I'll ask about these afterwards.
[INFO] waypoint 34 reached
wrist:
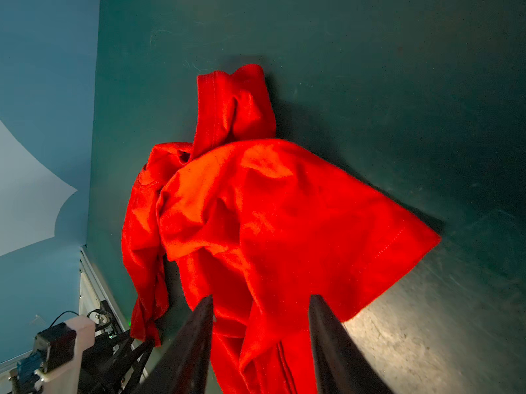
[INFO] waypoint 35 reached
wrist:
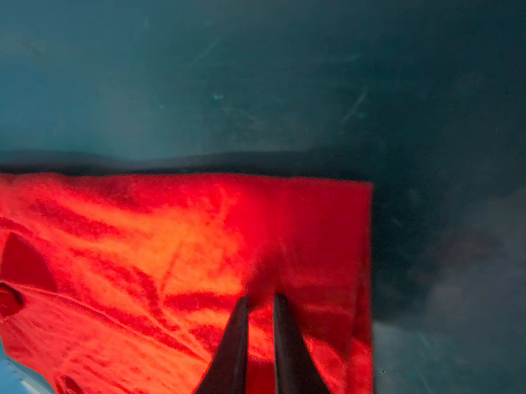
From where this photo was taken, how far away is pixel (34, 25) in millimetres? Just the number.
90

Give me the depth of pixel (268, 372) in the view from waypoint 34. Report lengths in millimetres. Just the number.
190

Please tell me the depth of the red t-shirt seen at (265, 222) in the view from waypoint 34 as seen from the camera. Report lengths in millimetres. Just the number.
167

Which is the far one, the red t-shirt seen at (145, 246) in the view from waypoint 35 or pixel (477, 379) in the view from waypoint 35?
red t-shirt seen at (145, 246) in the view from waypoint 35

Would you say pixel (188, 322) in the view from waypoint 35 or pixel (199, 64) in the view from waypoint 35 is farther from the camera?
pixel (188, 322) in the view from waypoint 35

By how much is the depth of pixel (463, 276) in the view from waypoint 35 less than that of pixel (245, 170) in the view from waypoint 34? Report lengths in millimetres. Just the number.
116

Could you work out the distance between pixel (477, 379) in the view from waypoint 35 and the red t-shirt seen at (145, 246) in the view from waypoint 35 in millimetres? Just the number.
135

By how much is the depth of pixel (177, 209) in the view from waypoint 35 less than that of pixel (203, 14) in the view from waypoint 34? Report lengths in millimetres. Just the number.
154

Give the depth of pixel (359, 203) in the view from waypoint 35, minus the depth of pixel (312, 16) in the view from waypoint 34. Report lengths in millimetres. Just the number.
-99

